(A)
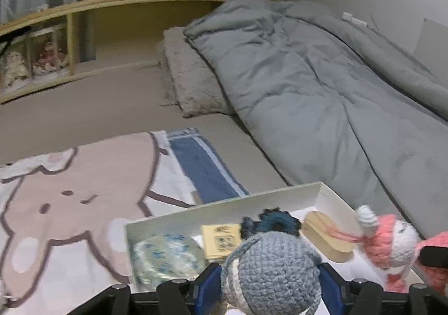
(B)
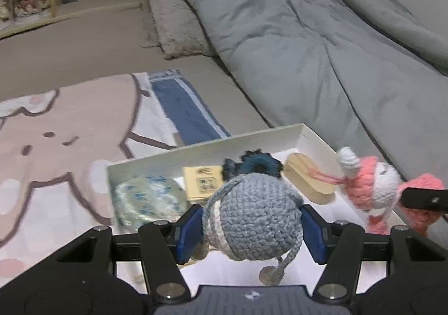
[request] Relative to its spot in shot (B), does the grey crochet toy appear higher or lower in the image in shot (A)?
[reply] lower
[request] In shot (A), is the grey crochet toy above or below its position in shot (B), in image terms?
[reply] below
